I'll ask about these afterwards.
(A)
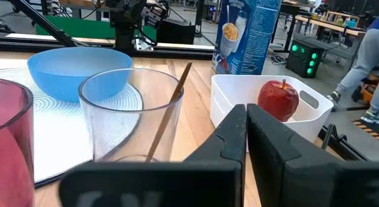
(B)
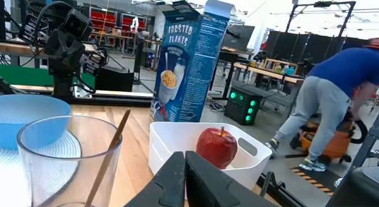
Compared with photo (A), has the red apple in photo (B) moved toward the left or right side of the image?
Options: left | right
left

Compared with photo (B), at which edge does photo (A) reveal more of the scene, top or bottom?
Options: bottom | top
bottom

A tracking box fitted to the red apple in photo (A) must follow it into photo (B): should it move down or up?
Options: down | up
down

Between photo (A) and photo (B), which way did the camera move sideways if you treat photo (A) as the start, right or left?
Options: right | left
right

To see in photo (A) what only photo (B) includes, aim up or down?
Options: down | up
up

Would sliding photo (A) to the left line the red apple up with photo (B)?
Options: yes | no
yes

